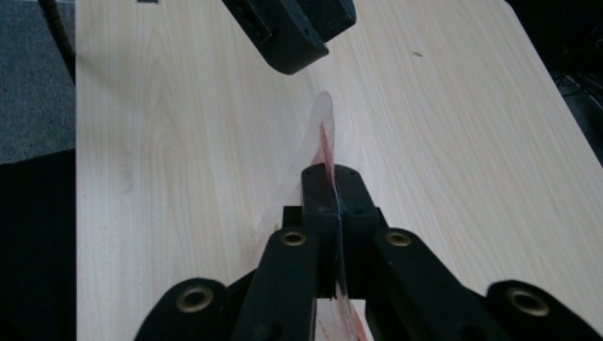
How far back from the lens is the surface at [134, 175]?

0.260 m

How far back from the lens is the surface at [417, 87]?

0.373 m

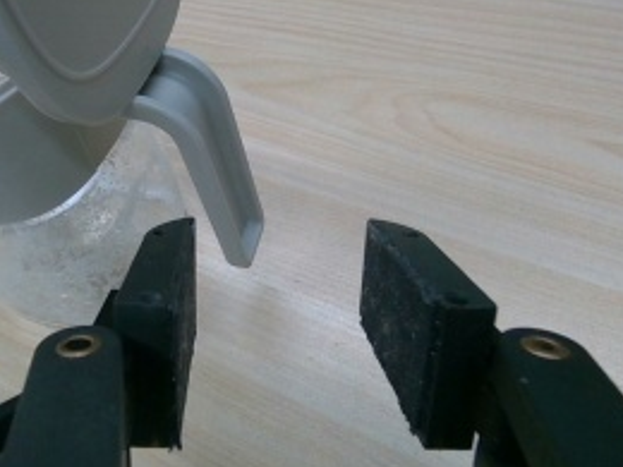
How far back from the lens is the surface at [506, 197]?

0.216 m

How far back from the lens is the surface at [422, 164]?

0.228 m

